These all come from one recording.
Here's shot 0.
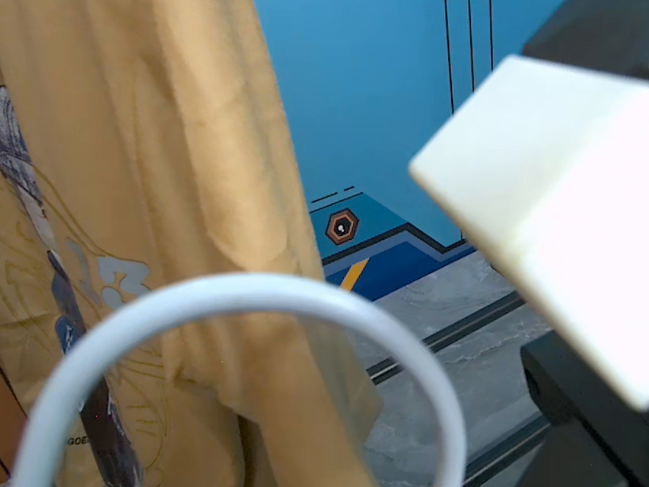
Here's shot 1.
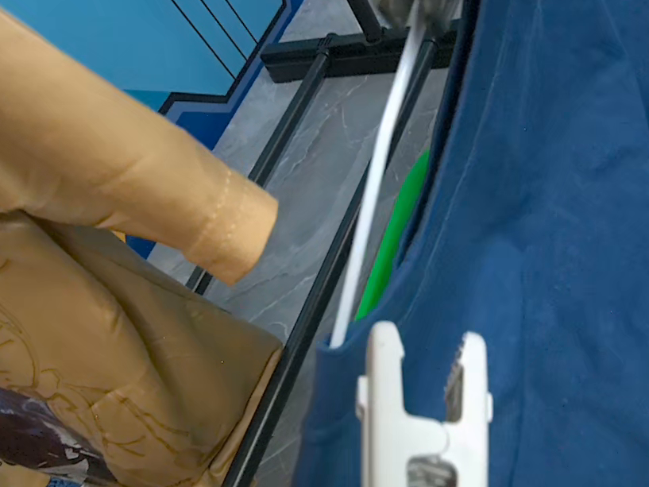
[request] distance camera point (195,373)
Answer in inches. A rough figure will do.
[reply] 14
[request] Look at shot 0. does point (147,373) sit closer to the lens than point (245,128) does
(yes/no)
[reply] No
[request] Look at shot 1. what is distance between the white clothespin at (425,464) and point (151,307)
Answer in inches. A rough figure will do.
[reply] 10
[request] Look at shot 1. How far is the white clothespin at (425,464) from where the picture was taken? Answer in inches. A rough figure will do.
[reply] 3
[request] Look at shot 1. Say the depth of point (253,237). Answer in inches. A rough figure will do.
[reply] 7
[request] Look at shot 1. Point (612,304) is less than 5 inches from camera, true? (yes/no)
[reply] No
